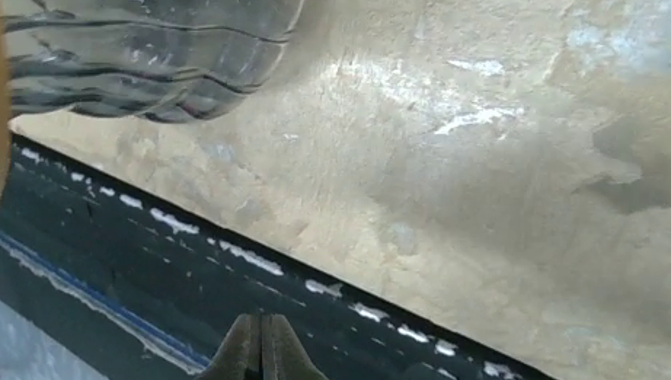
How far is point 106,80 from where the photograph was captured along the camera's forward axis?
0.468 ft

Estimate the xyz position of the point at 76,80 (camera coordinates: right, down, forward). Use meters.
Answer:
(-0.057, -0.024, 0.136)

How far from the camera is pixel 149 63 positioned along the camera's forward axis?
0.15m

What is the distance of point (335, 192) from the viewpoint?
191 millimetres

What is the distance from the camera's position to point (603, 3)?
136mm

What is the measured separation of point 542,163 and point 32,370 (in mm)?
332

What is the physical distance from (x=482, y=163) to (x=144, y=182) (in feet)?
0.45

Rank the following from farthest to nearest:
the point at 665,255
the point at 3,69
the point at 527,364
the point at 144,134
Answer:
the point at 144,134 > the point at 527,364 > the point at 665,255 > the point at 3,69

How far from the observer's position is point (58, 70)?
130mm

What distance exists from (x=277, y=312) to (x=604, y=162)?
0.12 meters

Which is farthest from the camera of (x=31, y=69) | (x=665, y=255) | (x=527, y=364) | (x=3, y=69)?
(x=527, y=364)

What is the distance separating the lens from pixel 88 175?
266 mm

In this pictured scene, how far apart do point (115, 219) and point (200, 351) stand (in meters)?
0.07

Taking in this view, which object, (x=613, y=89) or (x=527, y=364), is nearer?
(x=613, y=89)

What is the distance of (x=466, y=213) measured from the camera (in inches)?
6.66

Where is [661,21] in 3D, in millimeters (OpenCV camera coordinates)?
(62, -32, 132)

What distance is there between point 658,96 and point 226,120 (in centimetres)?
12.3

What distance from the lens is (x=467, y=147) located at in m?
0.16

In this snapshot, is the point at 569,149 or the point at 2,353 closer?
the point at 569,149

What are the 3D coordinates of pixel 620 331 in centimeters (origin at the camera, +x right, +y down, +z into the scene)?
(6.8, 3.4, 15.6)

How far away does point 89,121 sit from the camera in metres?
0.25

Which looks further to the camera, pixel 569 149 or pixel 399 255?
pixel 399 255
